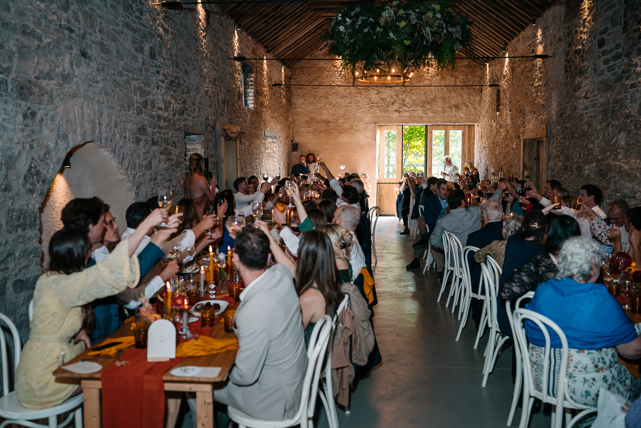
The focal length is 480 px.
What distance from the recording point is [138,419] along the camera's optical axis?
2.11 m

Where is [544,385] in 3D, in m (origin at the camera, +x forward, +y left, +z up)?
(2.57, -1.20, -0.92)

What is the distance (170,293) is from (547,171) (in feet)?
28.7

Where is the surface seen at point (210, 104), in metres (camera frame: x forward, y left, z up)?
(8.55, 1.96, 1.95)

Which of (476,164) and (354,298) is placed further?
(476,164)

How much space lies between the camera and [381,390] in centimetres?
361

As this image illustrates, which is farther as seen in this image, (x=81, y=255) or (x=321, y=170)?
(x=321, y=170)

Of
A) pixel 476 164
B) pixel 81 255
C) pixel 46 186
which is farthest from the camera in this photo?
pixel 476 164

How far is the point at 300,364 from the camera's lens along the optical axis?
236 cm

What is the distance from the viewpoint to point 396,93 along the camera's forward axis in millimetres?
15125

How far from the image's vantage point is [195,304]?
303 centimetres

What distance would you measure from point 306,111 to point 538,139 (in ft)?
24.4

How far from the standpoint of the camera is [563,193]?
5.91 metres

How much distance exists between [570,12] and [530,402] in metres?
7.62

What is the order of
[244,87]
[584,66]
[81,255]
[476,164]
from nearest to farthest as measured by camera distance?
[81,255], [584,66], [244,87], [476,164]

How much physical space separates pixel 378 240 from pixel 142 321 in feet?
28.0

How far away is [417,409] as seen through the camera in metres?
3.31

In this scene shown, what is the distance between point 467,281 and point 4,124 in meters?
4.05

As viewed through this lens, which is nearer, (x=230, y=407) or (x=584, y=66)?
(x=230, y=407)

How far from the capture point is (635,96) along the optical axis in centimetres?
605

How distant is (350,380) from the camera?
3.22 metres

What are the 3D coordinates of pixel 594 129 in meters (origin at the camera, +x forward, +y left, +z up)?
(7.23, -4.13, 1.26)

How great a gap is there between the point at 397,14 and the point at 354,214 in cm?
275
